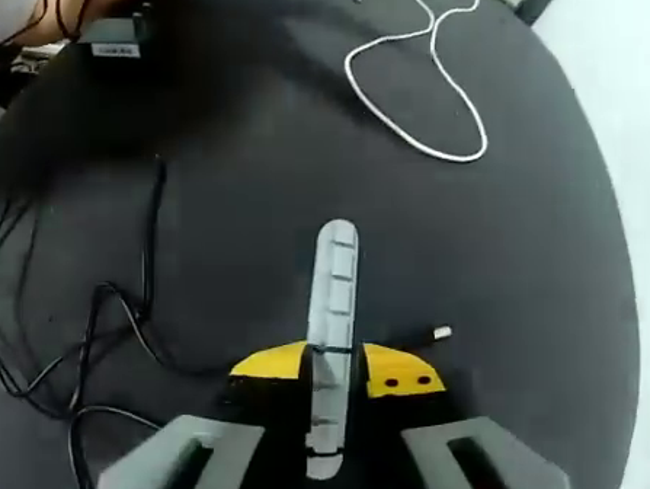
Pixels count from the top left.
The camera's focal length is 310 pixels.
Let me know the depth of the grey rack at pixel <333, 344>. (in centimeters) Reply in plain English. About 13.2 cm from the camera.
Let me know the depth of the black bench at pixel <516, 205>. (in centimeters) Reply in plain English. About 21.2 cm from the camera.
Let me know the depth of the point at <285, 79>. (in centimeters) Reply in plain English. About 19.0 cm from the camera.
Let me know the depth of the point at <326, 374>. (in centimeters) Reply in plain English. About 13.0 cm from the camera.
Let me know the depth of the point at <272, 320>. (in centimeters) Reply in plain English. About 13.8 cm from the camera.
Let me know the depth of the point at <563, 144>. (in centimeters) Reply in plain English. About 28.6 cm from the camera.
